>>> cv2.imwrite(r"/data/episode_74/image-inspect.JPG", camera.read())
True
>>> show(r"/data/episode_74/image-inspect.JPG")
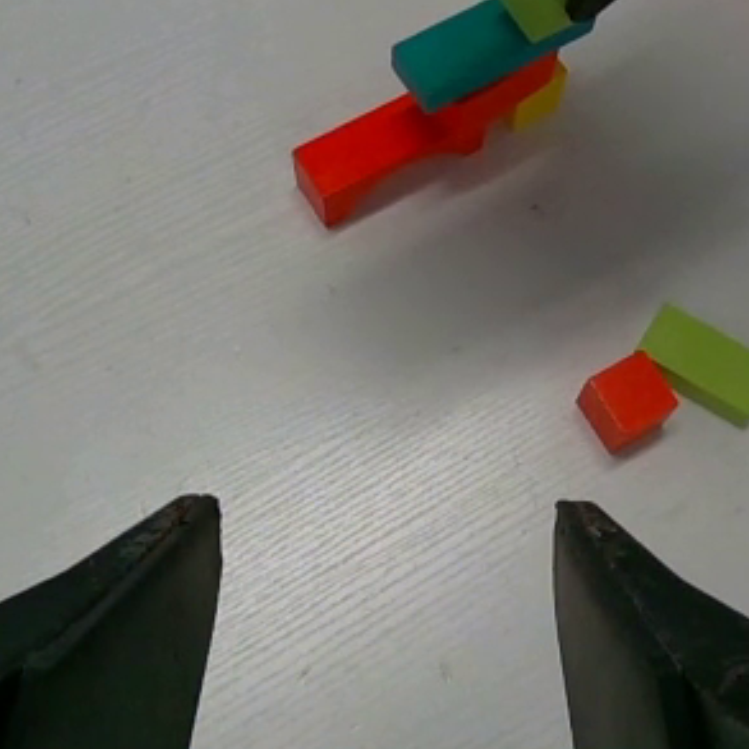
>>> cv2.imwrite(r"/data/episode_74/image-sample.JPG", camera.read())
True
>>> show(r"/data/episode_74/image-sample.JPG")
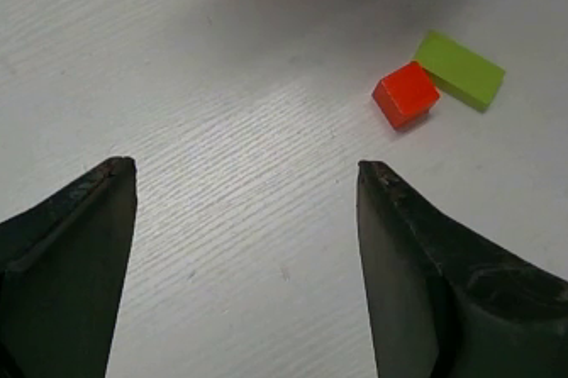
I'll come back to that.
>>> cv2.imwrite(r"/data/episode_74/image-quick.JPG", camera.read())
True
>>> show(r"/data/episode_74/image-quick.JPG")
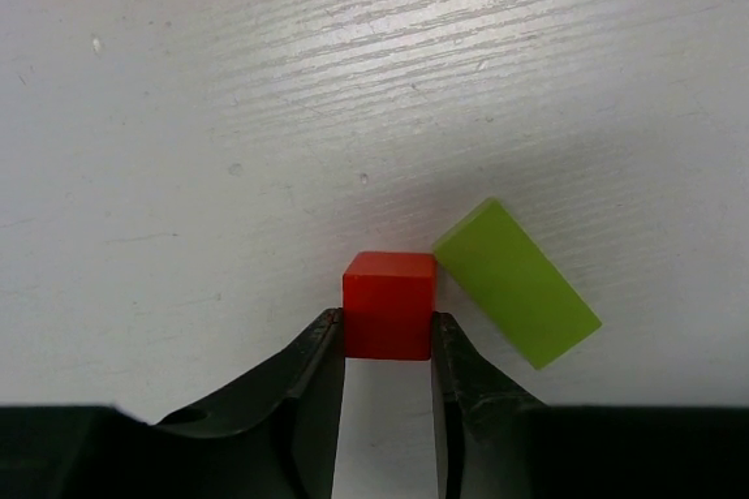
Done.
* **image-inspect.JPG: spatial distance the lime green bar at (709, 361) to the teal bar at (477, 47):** 0.145 meters
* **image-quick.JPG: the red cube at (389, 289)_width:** 0.026 meters
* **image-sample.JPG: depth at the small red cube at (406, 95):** 0.361 meters
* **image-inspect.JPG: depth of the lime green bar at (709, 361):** 0.380 meters
